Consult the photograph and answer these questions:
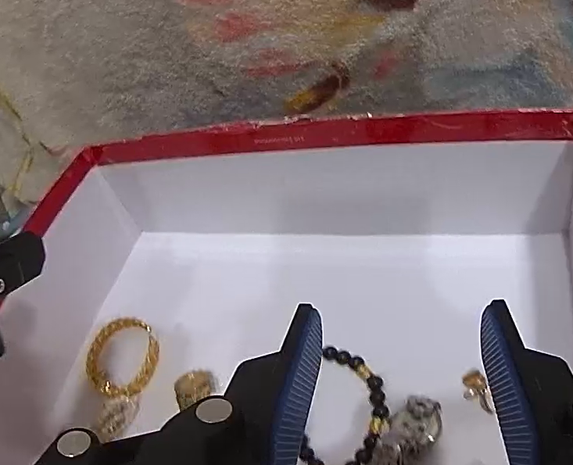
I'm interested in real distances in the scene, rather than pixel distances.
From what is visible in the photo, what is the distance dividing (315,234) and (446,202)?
0.092 m

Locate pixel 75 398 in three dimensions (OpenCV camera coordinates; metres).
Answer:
(-0.148, 0.111, 0.294)

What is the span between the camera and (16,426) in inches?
10.41

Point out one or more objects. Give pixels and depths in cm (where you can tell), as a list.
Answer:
- black-and-gold bead bracelet (351, 415)
- silver metal watch (410, 436): 20.4 cm

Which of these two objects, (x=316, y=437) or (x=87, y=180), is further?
(x=87, y=180)

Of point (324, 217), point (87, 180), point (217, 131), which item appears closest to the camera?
point (217, 131)

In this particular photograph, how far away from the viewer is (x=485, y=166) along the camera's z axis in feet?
0.759

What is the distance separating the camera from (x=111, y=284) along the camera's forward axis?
14.00 inches

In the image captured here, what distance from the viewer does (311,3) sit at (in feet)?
0.784

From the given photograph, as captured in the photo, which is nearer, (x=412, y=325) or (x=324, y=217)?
(x=412, y=325)

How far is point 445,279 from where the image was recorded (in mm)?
262

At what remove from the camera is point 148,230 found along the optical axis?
1.249ft

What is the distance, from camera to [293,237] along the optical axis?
12.74 inches

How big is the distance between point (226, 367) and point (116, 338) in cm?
9.5

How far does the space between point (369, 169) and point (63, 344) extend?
0.781 feet

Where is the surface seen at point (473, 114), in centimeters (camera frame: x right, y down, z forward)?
(8.7, -5.6, 21.1)

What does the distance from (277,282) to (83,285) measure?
0.147 meters

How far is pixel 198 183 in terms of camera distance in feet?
1.036
